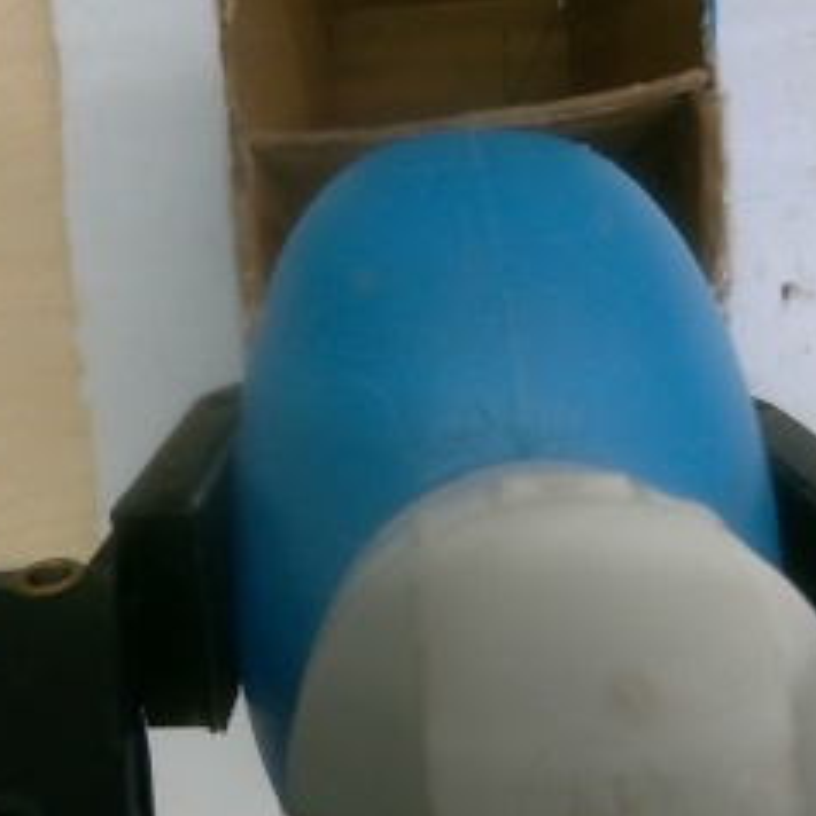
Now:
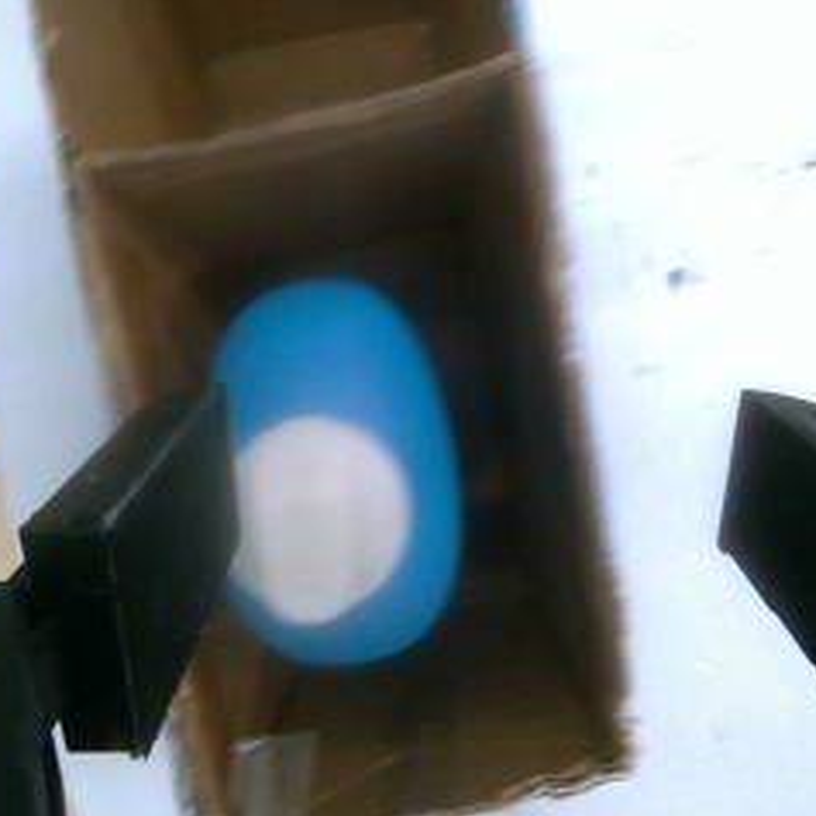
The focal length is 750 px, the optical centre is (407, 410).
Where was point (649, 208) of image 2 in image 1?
[771, 216]
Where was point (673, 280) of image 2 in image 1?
[786, 293]
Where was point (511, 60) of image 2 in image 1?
[703, 77]
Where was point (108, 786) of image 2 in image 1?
hidden
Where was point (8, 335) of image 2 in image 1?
[112, 272]
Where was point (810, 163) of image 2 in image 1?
out of view
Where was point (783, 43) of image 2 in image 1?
out of view
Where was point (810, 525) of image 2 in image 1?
on the gripper
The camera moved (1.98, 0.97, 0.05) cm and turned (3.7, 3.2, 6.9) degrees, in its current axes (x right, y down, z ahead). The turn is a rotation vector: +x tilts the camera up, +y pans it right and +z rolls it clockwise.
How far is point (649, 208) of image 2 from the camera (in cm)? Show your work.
In image 1: (771, 216)
Lens distortion: small
Without the rotation = (771, 216) rotated by (-3.7, -3.2, -6.9) degrees = (694, 233)
Parallax in x = 694 − 649 = 45 px
Pixels from centre = 694 − 407 = 287 px
Depth = (focal length × move right − pixels from centre × move ahead) ÷ parallax = (750 × 1.98 − 287 × 0.05) ÷ 45 = (1485 − 14.35) ÷ 45 = 1470.65 ÷ 45 = 32.7 cm
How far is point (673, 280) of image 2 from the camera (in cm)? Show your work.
In image 1: (786, 293)
Lens distortion: small
Without the rotation = (786, 293) rotated by (-3.7, -3.2, -6.9) degrees = (718, 304)
Parallax in x = 718 − 673 = 45 px
Pixels from centre = 718 − 407 = 311 px
Depth = (focal length × move right − pixels from centre × move ahead) ÷ parallax = (750 × 1.98 − 311 × 0.05) ÷ 45 = (1485 − 15.55) ÷ 45 = 1469.45 ÷ 45 = 32.7 cm
